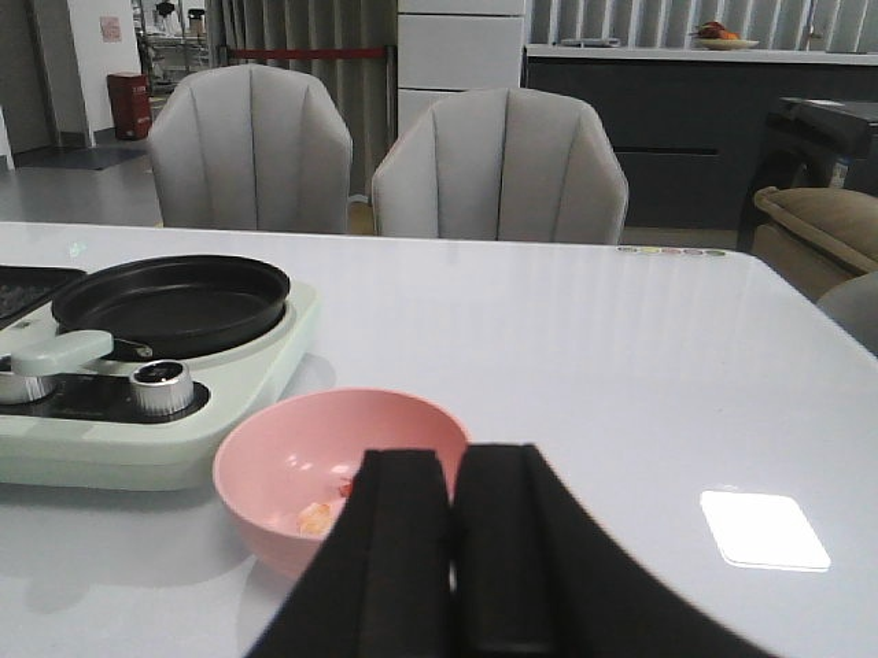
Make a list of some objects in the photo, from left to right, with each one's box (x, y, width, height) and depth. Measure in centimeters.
- portable gas stove: [0, 281, 320, 210]; 37.4 cm
- black frying pan: [52, 255, 237, 106]; 53.8 cm
- beige chair: [148, 64, 205, 169]; 176.6 cm
- beige chair: [372, 89, 256, 155]; 132.6 cm
- beige chair: [752, 186, 126, 114]; 140.4 cm
- brown cushion: [753, 186, 125, 87]; 138.0 cm

